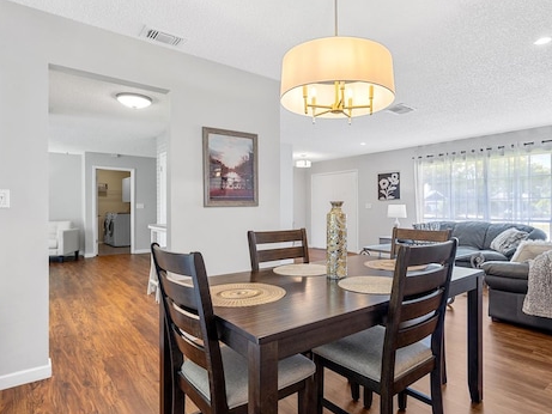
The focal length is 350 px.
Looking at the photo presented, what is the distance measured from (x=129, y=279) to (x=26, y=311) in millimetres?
3142

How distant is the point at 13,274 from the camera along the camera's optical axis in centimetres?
228

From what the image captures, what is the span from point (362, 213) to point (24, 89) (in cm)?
657

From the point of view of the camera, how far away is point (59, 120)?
512 cm

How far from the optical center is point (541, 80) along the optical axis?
9.84 ft

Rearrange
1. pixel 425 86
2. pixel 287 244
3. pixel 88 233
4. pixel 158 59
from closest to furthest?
pixel 158 59 → pixel 425 86 → pixel 287 244 → pixel 88 233

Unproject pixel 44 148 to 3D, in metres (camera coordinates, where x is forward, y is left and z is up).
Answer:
(2.37, 1.45, 0.37)

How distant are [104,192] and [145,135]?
537 centimetres

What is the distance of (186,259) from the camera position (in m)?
1.19

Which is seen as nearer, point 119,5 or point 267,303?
point 267,303

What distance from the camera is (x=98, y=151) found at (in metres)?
7.63

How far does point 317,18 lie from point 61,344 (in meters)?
3.10

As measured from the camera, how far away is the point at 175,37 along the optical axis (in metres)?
2.55

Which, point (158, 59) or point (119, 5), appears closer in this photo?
point (119, 5)

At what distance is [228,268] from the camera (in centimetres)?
308

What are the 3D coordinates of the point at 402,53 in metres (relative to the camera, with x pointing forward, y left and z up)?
(2.61, -1.00, 1.21)

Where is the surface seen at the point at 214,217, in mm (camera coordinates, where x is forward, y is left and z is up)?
(3015, 502, -85)

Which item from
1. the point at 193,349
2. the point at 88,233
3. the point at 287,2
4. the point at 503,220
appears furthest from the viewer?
the point at 88,233

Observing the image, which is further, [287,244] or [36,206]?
[287,244]

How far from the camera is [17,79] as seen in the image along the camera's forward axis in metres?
2.28

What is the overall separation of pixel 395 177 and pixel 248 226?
15.4ft

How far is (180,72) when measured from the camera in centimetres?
282

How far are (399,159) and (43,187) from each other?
607cm
